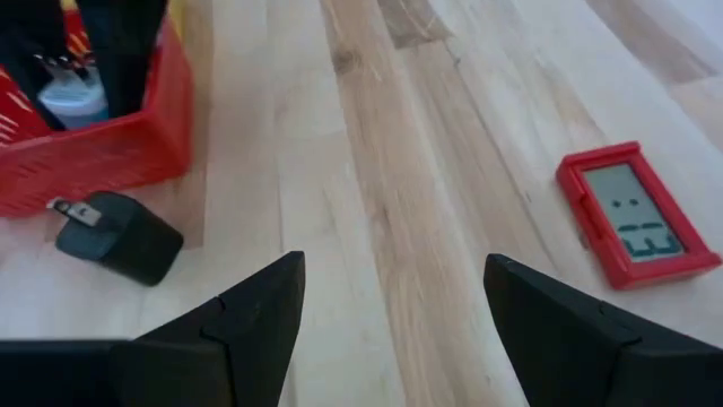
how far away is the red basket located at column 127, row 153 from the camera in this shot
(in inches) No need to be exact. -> 7 inches.
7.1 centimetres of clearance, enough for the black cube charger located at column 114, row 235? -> Yep.
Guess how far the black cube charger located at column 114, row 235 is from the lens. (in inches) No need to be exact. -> 6 inches.
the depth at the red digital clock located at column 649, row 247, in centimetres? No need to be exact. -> 15 centimetres.
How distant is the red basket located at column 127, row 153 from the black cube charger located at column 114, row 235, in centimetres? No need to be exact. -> 5 centimetres.
